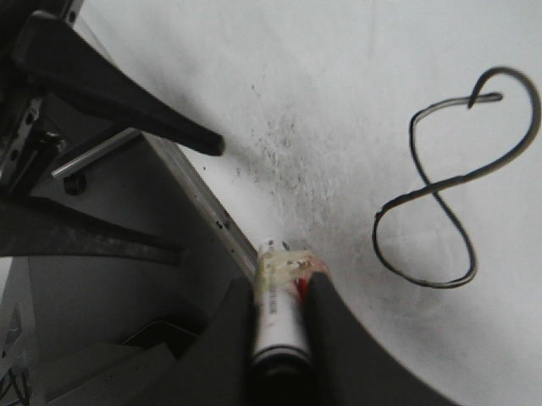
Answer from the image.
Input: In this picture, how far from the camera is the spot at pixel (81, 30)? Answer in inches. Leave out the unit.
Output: 14.3
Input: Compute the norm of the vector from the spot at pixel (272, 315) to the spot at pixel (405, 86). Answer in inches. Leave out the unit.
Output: 5.5
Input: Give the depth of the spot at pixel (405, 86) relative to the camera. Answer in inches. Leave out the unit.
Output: 7.6
